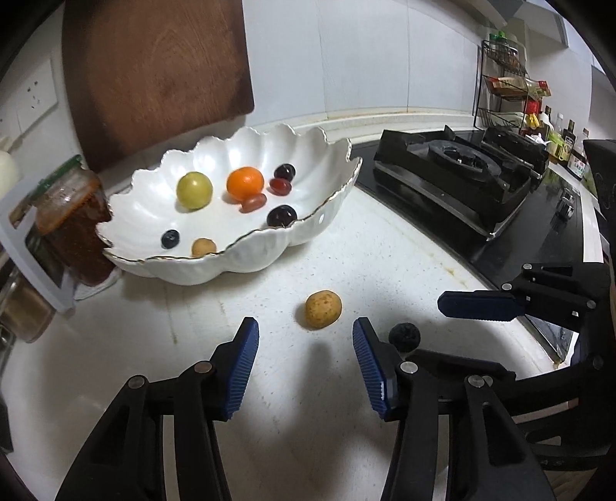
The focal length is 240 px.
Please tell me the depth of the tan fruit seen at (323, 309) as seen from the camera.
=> 15.2cm
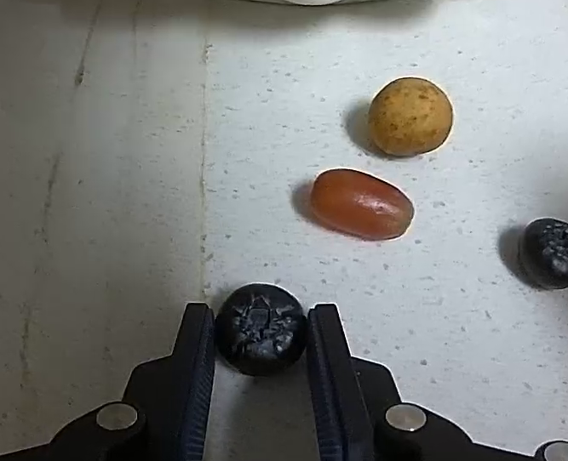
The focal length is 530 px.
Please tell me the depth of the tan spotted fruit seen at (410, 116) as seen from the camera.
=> 14.9cm
